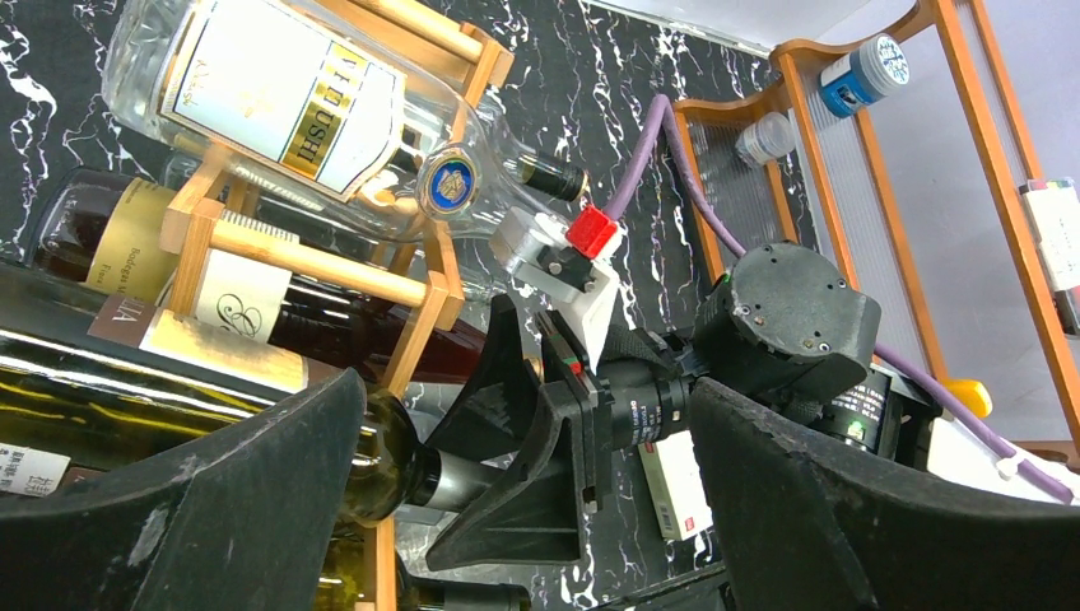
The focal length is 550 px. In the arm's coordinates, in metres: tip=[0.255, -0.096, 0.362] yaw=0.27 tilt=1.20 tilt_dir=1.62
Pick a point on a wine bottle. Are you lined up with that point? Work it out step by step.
Wine bottle: at (339, 325)
Spot straight below the gripper: (388, 408)
Offset right in the image ≈ -0.016 m
Offset up in the image ≈ 0.049 m
Image right, in the arm's axes = (cos(yaw), sin(yaw)) = (cos(0.27), sin(0.27)) = (0.964, 0.267)
Image up, in the arm's axes = (-sin(yaw), cos(yaw)) = (-0.267, 0.964)
Move = offset right × image right + offset up × image up = -0.016 × (0.964, 0.267) + 0.049 × (-0.267, 0.964) = (-0.029, 0.043) m
Target = tip + move = (0.255, -0.096) + (-0.029, 0.043) = (0.226, -0.053) m
Distance to move = √((-0.029)² + 0.043²) = 0.052 m
Lined up (within 0.02 m)? 0.052 ≥ 0.02, so no
